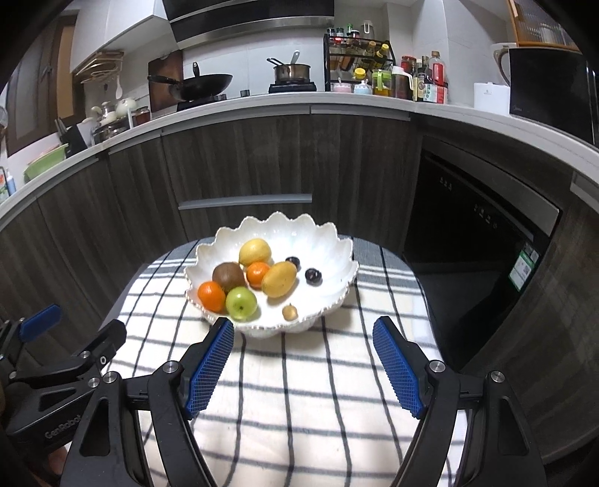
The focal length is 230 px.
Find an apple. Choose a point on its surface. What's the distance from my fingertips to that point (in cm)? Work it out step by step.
Where the fingertips would meet: at (304, 322), depth ≈ 12.9 cm
Apple: at (242, 303), depth ≈ 32.4 cm
Forward = object depth - fingertip depth = 32.4 - 12.9 = 19.5 cm
Right of the fingertips ≈ -8.9 cm
Down from the fingertips ≈ 2.9 cm
Straight-line distance = √(forward² + right² + down²) = √(19.5² + (-8.9)² + 2.9²) = 21.6 cm
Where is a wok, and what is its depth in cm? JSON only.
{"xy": [198, 87], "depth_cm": 72.9}
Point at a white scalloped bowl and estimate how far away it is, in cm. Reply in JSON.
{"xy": [317, 245], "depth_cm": 44.5}
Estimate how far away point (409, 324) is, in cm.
32.6
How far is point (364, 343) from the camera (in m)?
0.31
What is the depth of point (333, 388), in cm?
25.8
